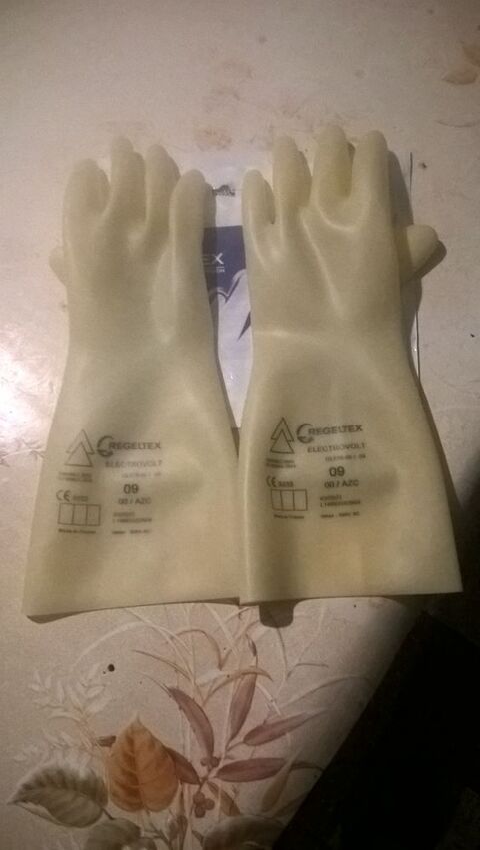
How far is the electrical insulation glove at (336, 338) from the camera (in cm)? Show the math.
Edge pixels: (330, 130), (348, 598)
Actual size ~ 34.4 cm
Apparent size = sqrt((348 - 330)**2 + (598 - 130)**2) = 468 px
Focal length ~ 680 px
Distance = focal length * actual size / apparent size = 680 * 34.4 / 468 = 50.0 cm
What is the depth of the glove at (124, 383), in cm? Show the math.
Edge pixels: (130, 146), (130, 605)
Actual size ~ 33.6 cm
Apparent size = 605 - 146 = 459 px
Distance = focal length * actual size / apparent size = 680 * 33.6 / 459 = 49.8 cm
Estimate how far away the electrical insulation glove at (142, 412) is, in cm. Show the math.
Edge pixels: (130, 147), (130, 606)
Actual size ~ 33.6 cm
Apparent size = 606 - 147 = 459 px
Distance = focal length * actual size / apparent size = 680 * 33.6 / 459 = 49.8 cm
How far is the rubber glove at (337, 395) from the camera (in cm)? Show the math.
Edge pixels: (331, 130), (352, 597)
Actual size ~ 34.4 cm
Apparent size = sqrt((352 - 331)**2 + (597 - 130)**2) = 467 px
Distance = focal length * actual size / apparent size = 680 * 34.4 / 467 = 50.1 cm
